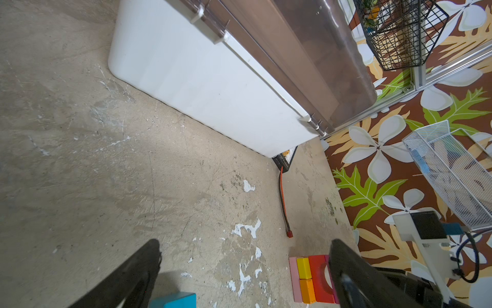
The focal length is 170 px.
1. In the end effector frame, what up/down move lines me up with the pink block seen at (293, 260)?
down by 20.8 cm
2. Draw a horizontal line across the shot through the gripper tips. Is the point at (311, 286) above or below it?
below
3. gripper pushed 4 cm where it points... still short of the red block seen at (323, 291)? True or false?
true
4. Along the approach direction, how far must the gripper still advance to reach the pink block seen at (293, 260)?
approximately 13.0 cm
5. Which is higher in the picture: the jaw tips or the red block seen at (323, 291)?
the jaw tips
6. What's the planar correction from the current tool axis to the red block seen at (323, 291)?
right by 12.5 cm / down by 21.6 cm
